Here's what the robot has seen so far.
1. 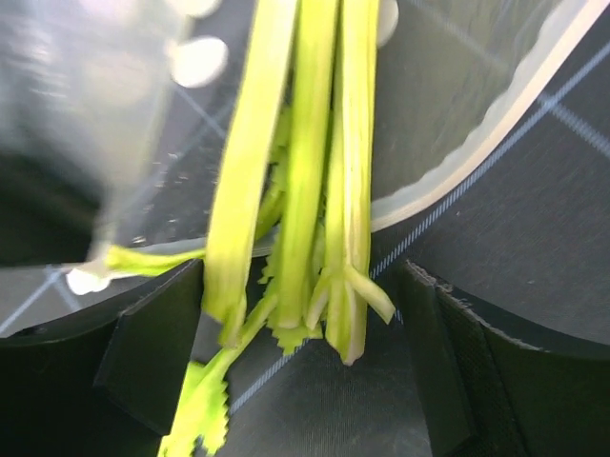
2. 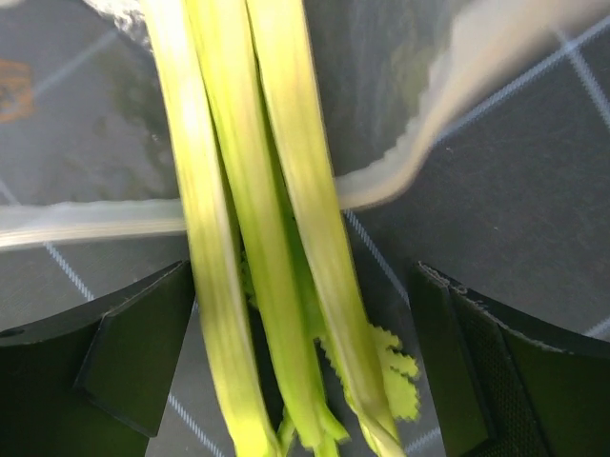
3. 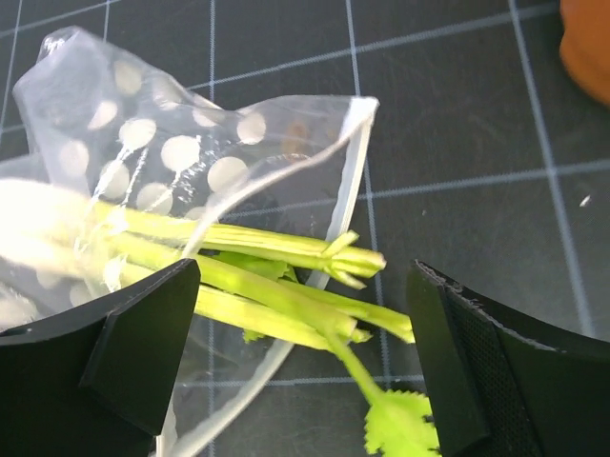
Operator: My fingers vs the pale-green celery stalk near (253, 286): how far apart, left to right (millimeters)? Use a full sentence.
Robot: The lateral offset of the pale-green celery stalk near (253, 286) from the gripper fingertips is 27 mm to the left.
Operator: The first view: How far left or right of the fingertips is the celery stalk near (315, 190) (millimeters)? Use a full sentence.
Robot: The left/right gap between the gripper fingers and the celery stalk near (315, 190) measures 6 mm to the right.
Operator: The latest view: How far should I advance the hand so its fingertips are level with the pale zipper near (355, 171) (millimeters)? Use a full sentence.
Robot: Counting only the direction the gripper points, the pale zipper near (355, 171) is ahead of the jaw tips by 100 mm.
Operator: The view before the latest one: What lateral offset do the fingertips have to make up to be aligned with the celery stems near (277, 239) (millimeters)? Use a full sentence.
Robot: Compared with the fingertips, the celery stems near (277, 239) sits off to the side by 7 mm to the left.
